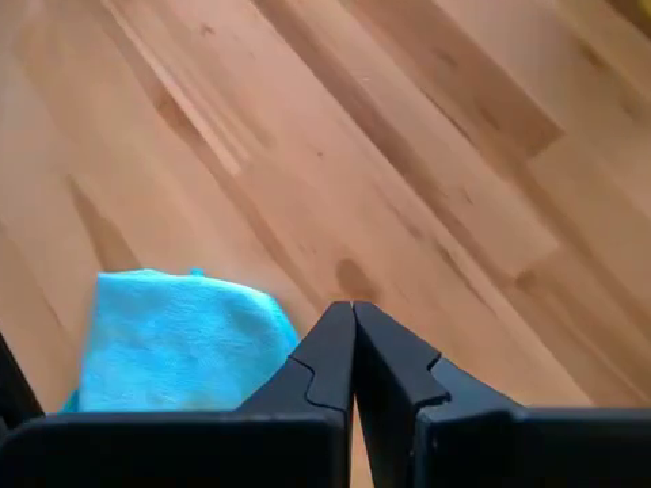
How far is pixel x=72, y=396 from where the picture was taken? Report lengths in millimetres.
317 mm, roughly.
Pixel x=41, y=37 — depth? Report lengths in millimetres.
I'd say 355 mm.
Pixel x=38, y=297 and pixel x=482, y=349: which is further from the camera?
I think pixel x=38, y=297.
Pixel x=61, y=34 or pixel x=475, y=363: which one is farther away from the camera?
Looks like pixel x=61, y=34.
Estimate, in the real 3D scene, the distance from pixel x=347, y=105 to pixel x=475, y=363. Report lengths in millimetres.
roughly 182 mm
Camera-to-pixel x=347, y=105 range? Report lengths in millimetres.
That's 292 mm.
